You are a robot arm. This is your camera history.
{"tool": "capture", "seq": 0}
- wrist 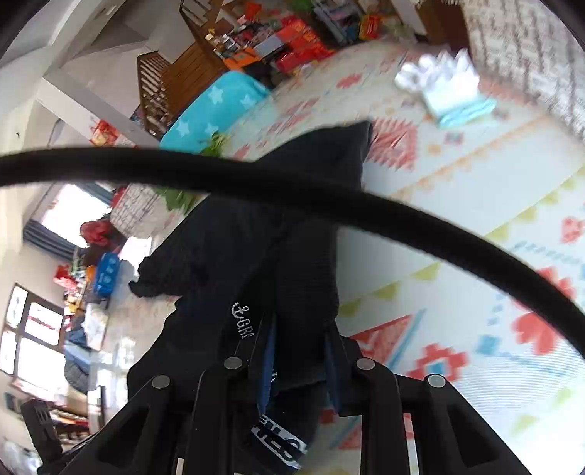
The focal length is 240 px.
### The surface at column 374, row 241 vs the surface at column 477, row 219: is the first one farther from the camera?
yes

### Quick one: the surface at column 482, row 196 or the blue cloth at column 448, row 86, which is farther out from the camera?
the blue cloth at column 448, row 86

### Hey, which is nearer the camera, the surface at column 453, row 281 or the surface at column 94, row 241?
the surface at column 453, row 281

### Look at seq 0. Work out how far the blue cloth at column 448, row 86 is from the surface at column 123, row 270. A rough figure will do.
96 cm

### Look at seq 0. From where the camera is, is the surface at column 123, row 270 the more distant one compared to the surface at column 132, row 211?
no

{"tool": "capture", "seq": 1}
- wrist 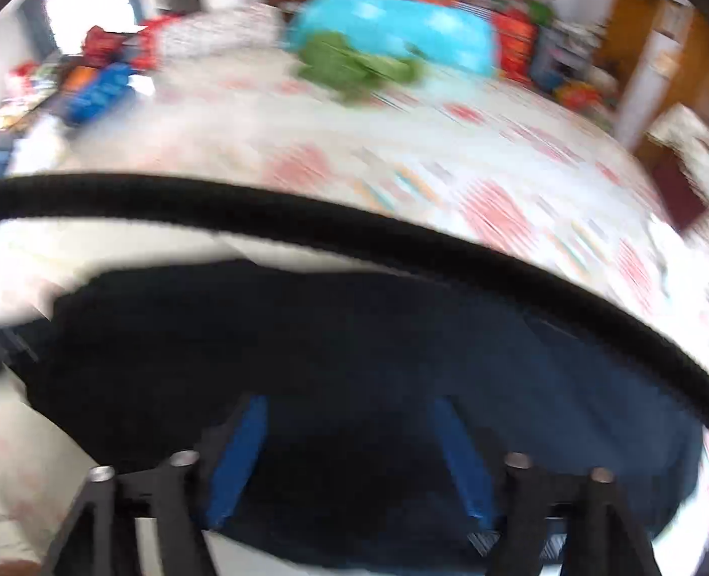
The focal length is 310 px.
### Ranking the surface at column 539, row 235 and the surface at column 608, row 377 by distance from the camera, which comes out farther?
the surface at column 539, row 235

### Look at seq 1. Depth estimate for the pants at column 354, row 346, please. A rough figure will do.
15 cm

